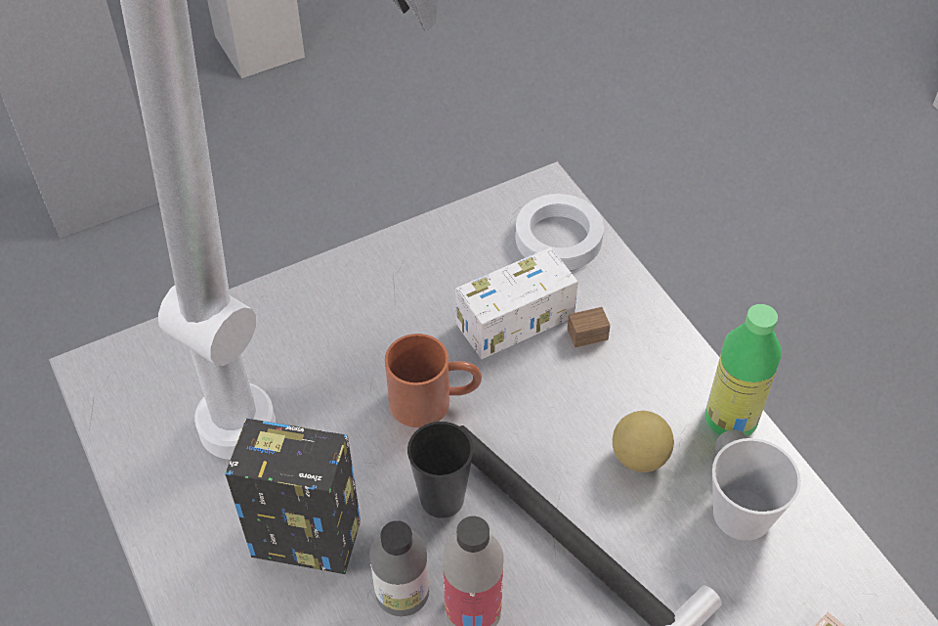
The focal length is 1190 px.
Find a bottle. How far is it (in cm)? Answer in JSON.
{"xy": [473, 575], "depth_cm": 109.1}
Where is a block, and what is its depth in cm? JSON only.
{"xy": [588, 327], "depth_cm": 139.5}
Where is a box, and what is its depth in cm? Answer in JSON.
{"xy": [295, 495], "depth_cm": 111.6}
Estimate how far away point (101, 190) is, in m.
2.557
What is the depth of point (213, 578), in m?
1.228
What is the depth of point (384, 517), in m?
1.271
